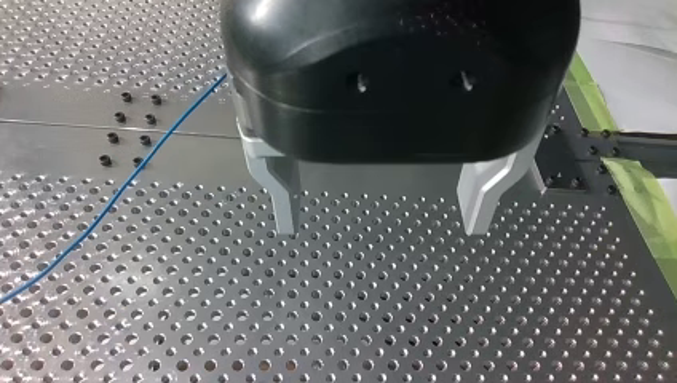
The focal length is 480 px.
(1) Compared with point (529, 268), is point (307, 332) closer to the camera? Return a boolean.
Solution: true
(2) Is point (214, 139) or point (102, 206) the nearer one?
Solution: point (102, 206)
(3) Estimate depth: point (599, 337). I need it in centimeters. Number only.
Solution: 42.8
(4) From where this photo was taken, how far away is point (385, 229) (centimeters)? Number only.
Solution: 46.4
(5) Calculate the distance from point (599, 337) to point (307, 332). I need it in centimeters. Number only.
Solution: 25.7
